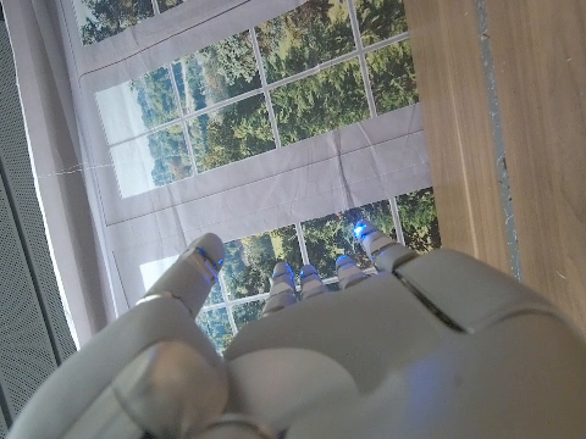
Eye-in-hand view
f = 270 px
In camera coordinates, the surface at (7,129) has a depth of 120.7 cm.
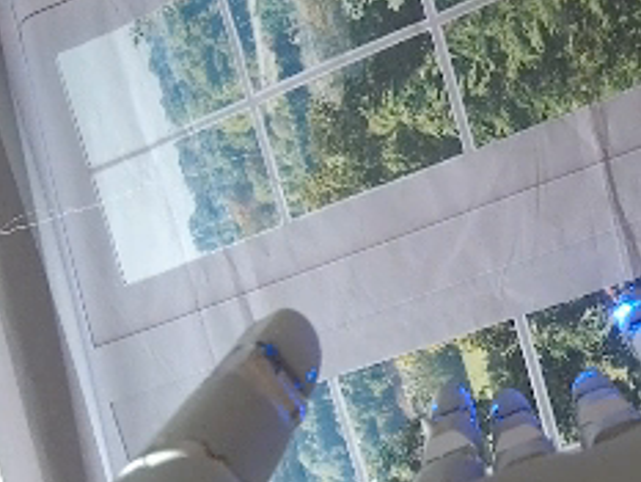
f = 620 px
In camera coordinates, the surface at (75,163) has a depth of 76.2 cm.
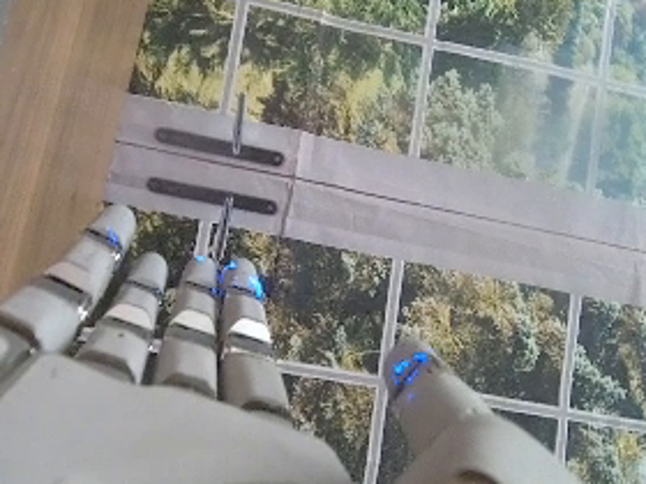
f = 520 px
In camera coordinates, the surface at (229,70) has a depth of 51.2 cm.
